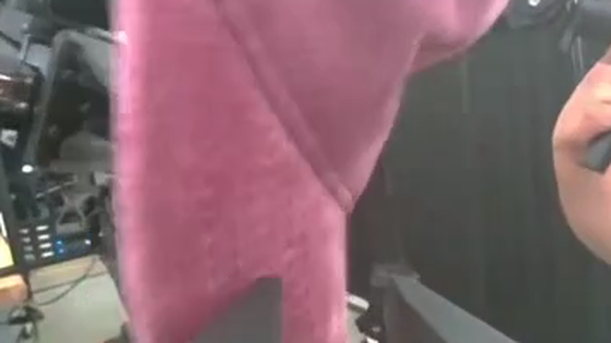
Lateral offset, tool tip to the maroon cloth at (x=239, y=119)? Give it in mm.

19 left

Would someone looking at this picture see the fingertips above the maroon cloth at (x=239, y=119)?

no

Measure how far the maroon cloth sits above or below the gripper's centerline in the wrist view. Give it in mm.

35 up

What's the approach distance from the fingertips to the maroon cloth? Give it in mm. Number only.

10

